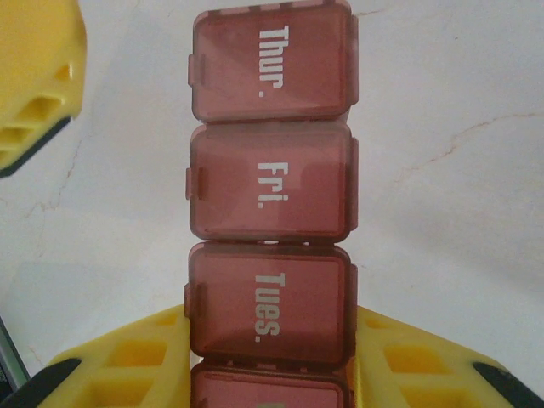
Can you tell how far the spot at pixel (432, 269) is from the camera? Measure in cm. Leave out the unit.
17.0
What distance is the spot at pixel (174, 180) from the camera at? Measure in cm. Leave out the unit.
28.2
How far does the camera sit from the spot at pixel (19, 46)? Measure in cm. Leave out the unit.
7.3
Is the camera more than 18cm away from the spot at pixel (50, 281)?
yes
